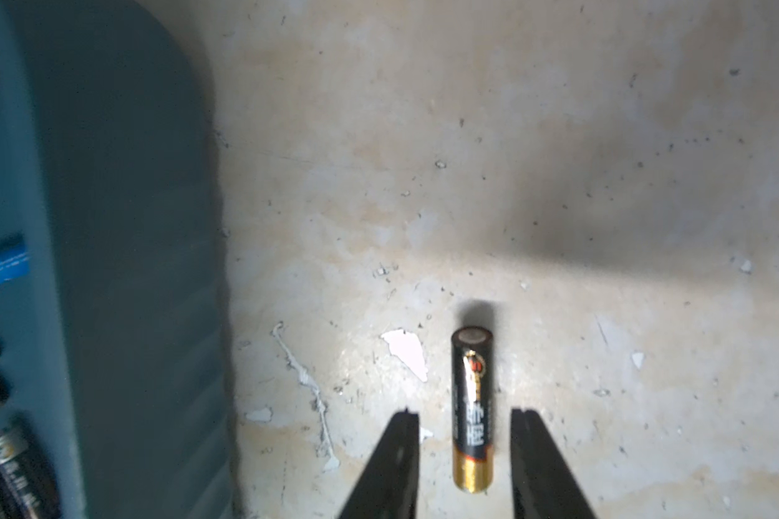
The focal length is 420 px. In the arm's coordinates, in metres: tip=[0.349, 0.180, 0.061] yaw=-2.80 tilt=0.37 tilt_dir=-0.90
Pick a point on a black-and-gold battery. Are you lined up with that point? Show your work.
Black-and-gold battery: pixel (473, 380)
Going straight down, the gripper lands at: (474, 358)
Error right in the picture: about 0.000 m
Error up in the picture: about -0.006 m
Picture right, in the arm's axes = (cos(yaw), sin(yaw)) = (cos(-2.80), sin(-2.80)) = (-0.942, -0.335)
Picture up, in the arm's axes = (-sin(yaw), cos(yaw)) = (0.335, -0.942)
Move = error right * picture right + error up * picture up = 0.000 * (-0.942, -0.335) + (-0.006) * (0.335, -0.942) = (-0.002, 0.006) m
Target = tip + move = (0.349, 0.180) + (-0.002, 0.006) = (0.347, 0.186) m
Distance to move = sqrt((-0.002)^2 + 0.006^2) = 0.006 m
Lined up (within 0.02 m)? 0.006 < 0.02, so yes
